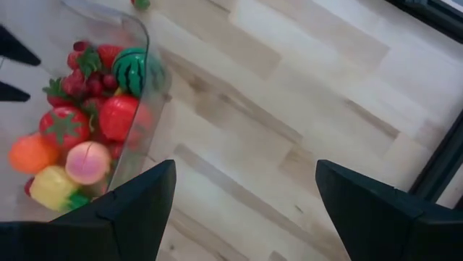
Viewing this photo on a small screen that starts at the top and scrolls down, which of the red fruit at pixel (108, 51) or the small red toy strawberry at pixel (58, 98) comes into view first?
the red fruit
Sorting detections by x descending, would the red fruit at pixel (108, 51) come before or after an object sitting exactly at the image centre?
after
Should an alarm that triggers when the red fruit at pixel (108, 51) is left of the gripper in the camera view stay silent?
no
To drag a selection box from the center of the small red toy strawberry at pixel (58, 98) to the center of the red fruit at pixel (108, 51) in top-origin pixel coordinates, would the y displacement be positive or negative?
negative
